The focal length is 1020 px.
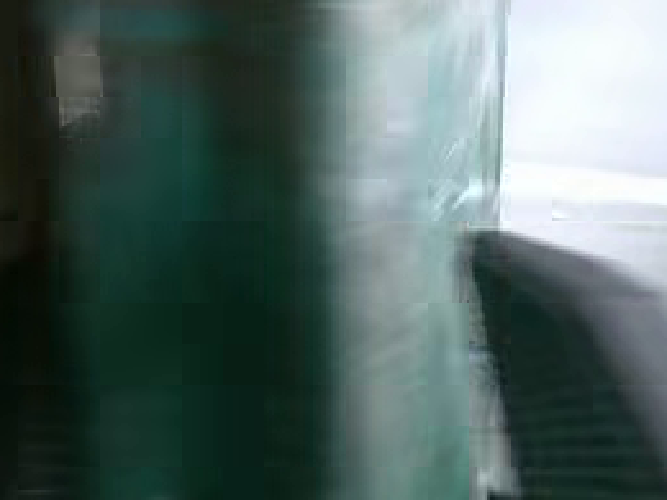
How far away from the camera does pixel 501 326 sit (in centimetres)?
8.9

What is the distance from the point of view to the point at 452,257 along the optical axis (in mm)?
102

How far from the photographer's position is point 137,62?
0.225 feet

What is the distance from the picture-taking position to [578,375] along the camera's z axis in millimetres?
79

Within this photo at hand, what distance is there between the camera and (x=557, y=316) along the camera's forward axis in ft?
0.269

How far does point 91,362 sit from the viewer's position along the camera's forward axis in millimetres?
74

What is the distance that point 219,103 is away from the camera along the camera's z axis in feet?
0.227

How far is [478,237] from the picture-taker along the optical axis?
0.104m
